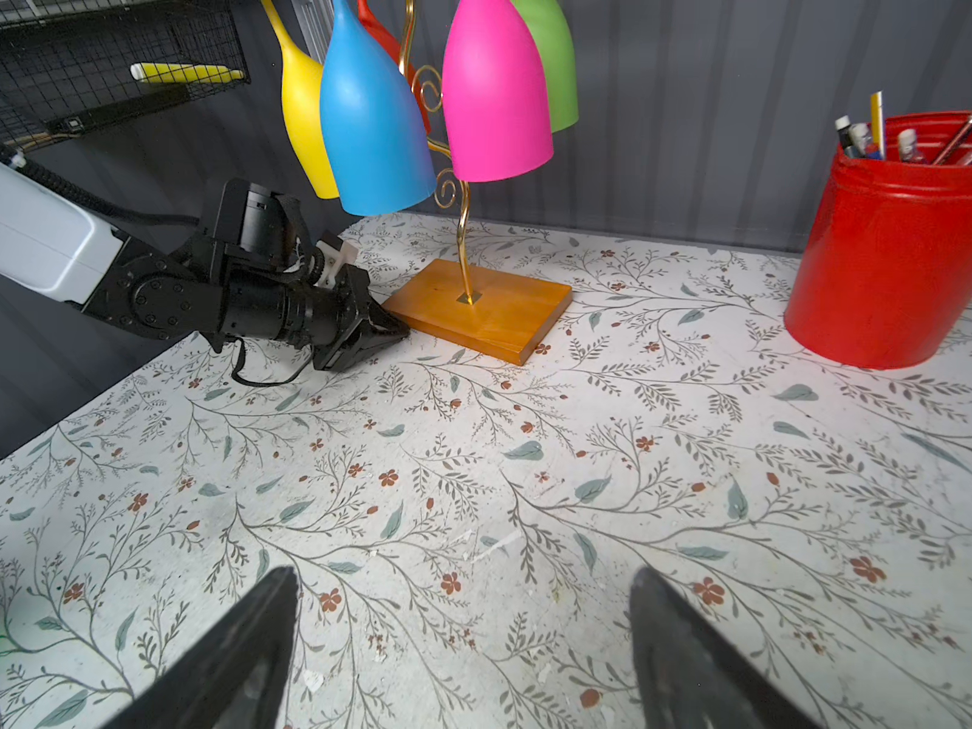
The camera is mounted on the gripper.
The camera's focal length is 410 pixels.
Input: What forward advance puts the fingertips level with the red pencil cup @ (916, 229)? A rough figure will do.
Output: It's 215 mm.
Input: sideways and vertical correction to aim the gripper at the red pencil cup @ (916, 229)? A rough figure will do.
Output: Correction is 307 mm to the right and 35 mm up.
